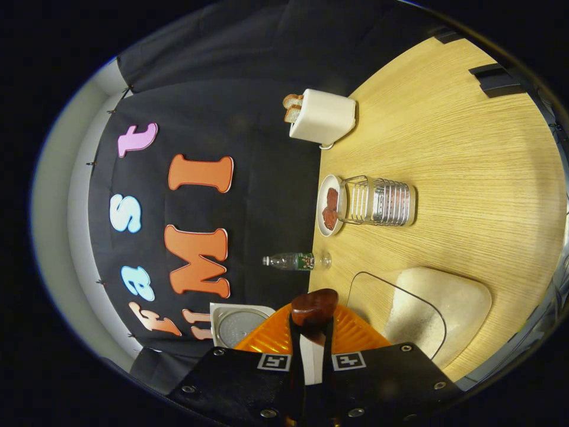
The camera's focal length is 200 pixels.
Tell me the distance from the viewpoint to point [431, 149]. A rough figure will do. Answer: 0.20 meters, roughly.
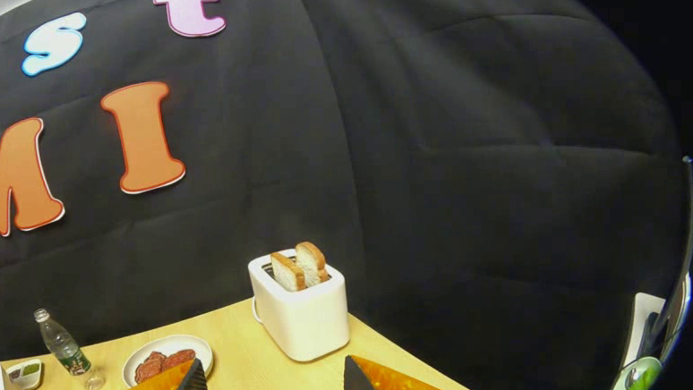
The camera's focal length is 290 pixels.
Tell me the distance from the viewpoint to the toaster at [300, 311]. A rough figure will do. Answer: 0.36 meters, roughly.
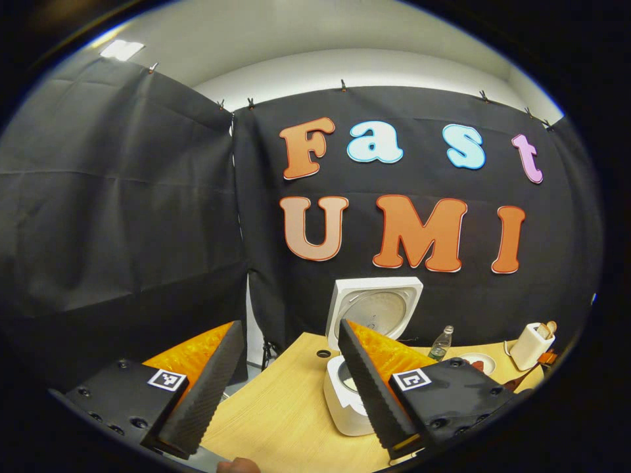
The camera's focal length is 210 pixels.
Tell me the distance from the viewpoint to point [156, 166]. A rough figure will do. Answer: 0.55 meters, roughly.
